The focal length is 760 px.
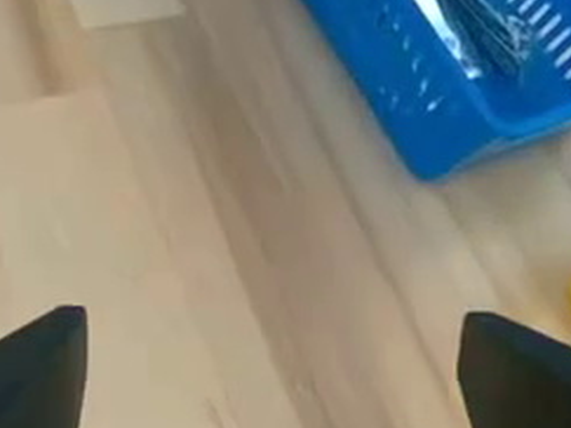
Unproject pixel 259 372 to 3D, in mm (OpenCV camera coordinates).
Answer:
(-8, 48, 231)

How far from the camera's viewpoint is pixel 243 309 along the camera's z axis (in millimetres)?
239

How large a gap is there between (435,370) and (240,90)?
0.118 m

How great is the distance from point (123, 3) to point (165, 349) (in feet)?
0.439

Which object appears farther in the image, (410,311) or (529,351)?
(410,311)

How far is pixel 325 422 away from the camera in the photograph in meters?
0.231

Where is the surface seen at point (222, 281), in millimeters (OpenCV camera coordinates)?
(-20, 21, 241)

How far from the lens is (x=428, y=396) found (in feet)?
0.805

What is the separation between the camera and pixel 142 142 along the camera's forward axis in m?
0.256

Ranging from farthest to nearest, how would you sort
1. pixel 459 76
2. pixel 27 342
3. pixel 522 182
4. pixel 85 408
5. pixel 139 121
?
pixel 522 182 > pixel 139 121 > pixel 459 76 > pixel 85 408 > pixel 27 342

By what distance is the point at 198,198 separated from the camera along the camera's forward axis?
25.3cm

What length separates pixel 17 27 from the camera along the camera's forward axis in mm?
262

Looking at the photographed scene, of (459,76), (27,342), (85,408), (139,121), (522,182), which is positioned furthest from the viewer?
(522,182)

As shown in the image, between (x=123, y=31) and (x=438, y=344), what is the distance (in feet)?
0.509

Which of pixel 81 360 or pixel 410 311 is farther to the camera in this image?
pixel 410 311

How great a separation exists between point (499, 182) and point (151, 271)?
14.0cm

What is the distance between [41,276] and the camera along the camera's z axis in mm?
223

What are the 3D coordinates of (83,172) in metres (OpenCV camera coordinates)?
(-0.066, -0.013, 0.244)

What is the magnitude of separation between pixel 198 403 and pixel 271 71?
129mm

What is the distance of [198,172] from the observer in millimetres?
257

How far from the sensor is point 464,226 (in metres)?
0.281

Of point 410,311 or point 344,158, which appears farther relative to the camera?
point 344,158

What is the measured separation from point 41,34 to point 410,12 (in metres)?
0.127
